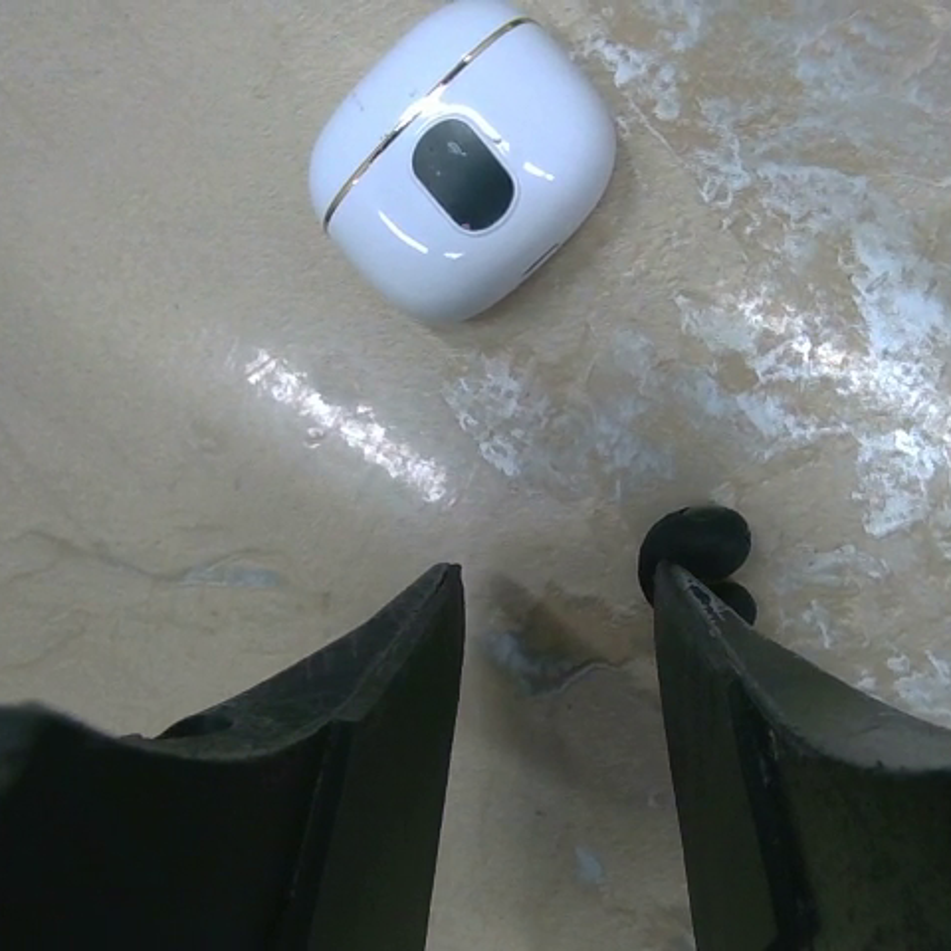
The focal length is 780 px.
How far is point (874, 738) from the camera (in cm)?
6.7
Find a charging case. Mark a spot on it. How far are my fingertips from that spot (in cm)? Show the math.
Where the fingertips would meet: pixel (557, 581), depth ≈ 14.9 cm
Charging case: pixel (466, 157), depth ≈ 13.0 cm
Forward = object depth - fingertip depth = 13.0 - 14.9 = -1.9 cm
Right of the fingertips ≈ -1.5 cm
Down from the fingertips ≈ -7.3 cm
Straight-line distance = √(forward² + right² + down²) = √((-1.9)² + (-1.5)² + (-7.3)²) = 7.7 cm
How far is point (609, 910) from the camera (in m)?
0.168
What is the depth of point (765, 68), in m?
0.143
